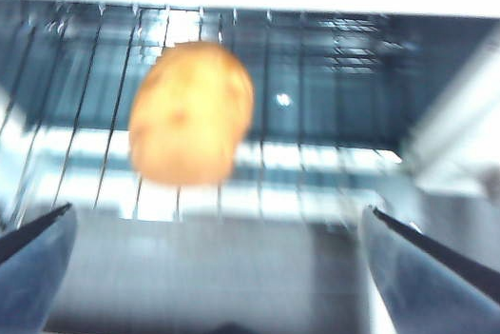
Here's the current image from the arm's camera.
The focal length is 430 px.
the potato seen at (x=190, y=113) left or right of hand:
left
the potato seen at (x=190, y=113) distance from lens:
0.20m
